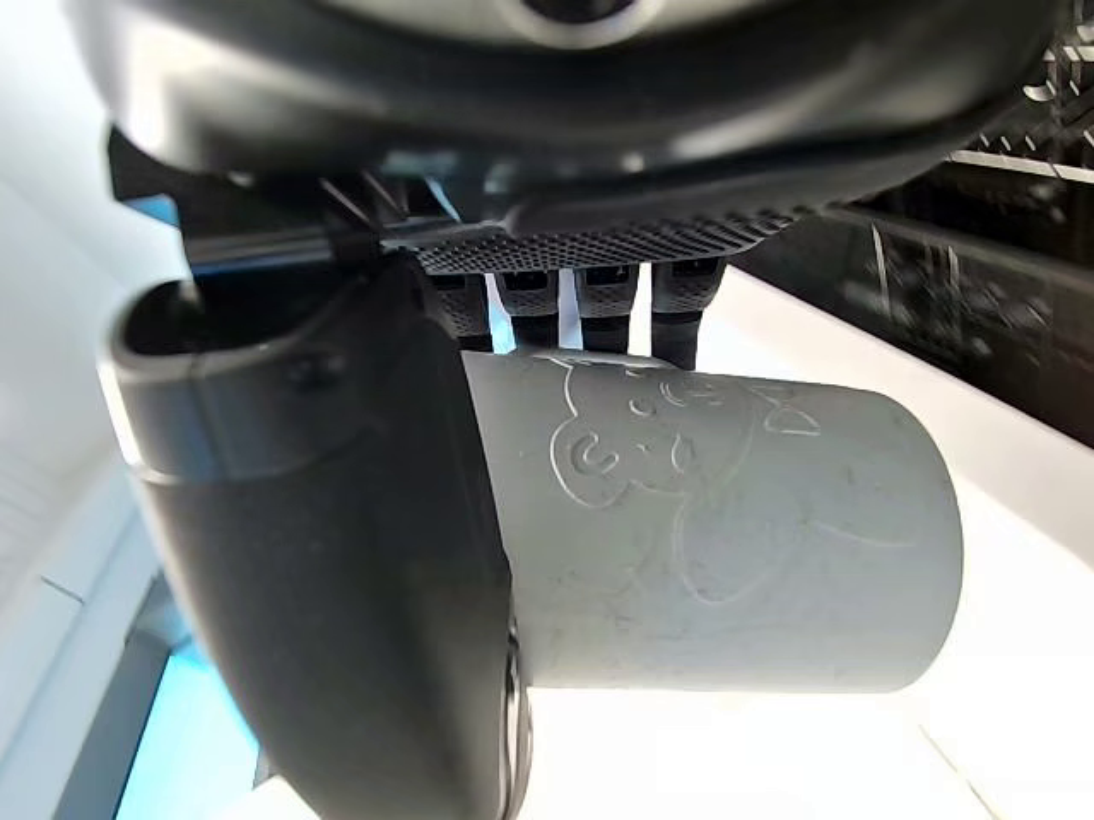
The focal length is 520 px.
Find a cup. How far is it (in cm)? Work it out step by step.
Pixel: (735, 528)
Edges: (712, 691), (716, 376)
Apparent size = √((716 - 712)² + (691 - 376)²) = 315 px
Real size ≈ 5.9 cm
Distance from the camera = focal length × real size / apparent size = 520 × 5.9 / 315 = 9.7 cm
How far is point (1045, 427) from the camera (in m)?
0.215
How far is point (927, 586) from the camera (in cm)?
9.2
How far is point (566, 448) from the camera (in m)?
0.092
